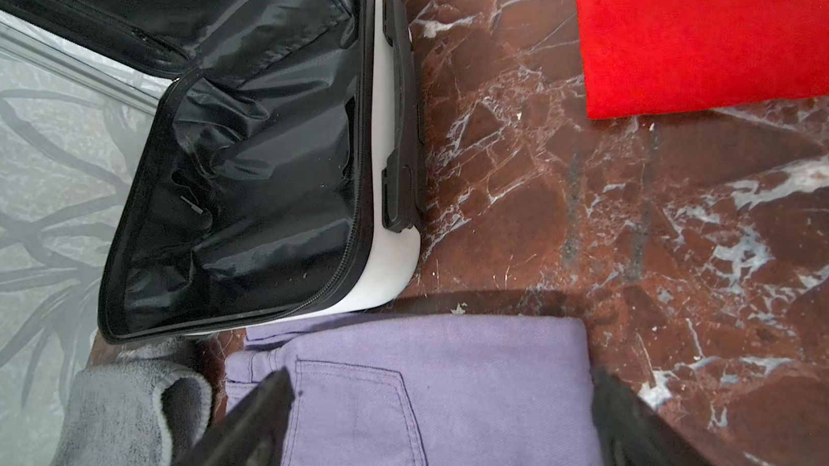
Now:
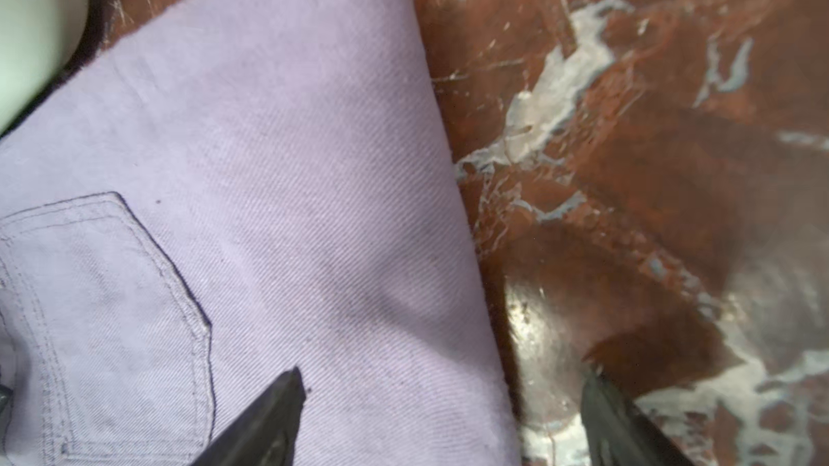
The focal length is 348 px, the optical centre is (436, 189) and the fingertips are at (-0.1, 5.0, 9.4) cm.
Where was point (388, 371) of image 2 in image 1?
out of view
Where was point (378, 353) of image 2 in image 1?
out of view
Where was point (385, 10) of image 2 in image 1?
[580, 352]
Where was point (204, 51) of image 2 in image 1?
[494, 336]
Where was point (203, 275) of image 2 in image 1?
[435, 437]
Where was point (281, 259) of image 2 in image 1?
[492, 441]
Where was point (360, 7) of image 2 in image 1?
[573, 348]
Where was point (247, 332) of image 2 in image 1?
out of view
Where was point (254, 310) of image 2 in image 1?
out of view
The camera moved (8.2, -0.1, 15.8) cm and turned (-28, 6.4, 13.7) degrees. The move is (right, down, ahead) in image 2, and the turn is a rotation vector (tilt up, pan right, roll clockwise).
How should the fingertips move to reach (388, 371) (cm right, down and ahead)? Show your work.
In image 1: out of view, so can't triangulate
Estimated depth ~ 11.1 cm
Right of the camera ~ -1.5 cm
Down from the camera ~ 5.4 cm
Offset = (right, down, depth) - fingertips = (-1.5, 5.4, 11.1) - (-0.1, 5.0, 9.4) = (-1.4, 0.4, 1.7) cm
Would closing now pinch that exact spot? maybe
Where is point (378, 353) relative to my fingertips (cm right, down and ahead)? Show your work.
In image 1: out of view, so can't triangulate
Estimated depth ~ 11.1 cm
Right of the camera ~ -1.9 cm
Down from the camera ~ 4.9 cm
Offset = (right, down, depth) - fingertips = (-1.9, 4.9, 11.1) - (-0.1, 5.0, 9.4) = (-1.8, -0.1, 1.7) cm
Would closing now pinch that exact spot? no
